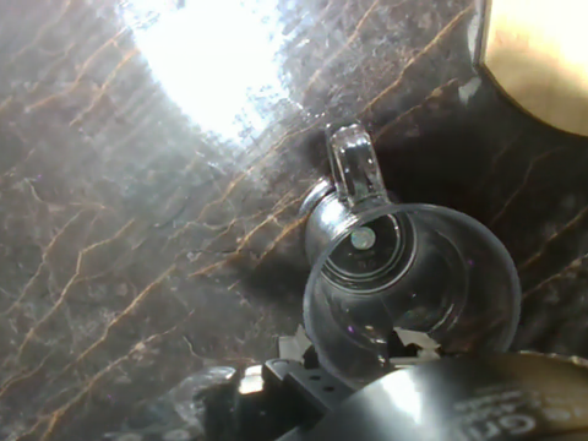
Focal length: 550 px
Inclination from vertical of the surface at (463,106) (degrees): 90 deg
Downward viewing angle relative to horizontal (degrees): 77 deg
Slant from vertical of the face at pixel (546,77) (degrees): 87 deg
